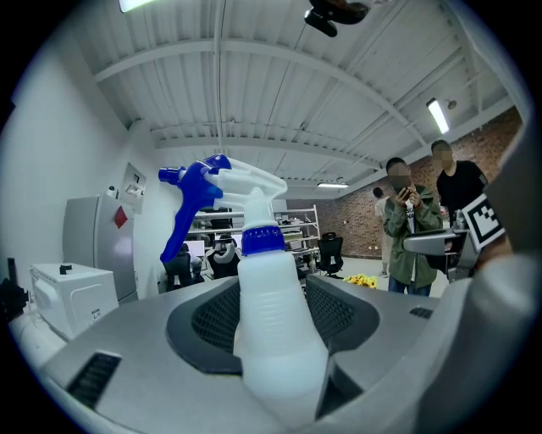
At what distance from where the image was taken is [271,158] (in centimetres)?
277.1

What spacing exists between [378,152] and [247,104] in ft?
10.456

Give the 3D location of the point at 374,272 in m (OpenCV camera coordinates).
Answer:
(2.357, 1.336, 2.323)

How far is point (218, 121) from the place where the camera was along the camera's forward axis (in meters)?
1.383

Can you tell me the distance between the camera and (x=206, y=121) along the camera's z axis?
1.559 meters

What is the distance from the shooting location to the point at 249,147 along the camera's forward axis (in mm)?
2042

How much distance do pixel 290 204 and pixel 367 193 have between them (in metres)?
2.866

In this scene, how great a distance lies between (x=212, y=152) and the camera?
225.9 cm

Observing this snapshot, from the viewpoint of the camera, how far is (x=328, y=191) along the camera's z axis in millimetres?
4584

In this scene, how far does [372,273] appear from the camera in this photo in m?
2.334

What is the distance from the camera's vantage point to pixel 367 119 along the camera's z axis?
63.04 inches

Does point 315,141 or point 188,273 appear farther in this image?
point 315,141

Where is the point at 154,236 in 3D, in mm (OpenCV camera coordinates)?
(-1993, 375, 1732)

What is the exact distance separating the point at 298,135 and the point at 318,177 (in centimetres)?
205.1

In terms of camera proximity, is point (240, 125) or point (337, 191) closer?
point (240, 125)

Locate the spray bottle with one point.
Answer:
[273,292]

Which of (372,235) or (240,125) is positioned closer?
(240,125)

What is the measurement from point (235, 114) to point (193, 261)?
244.6 centimetres
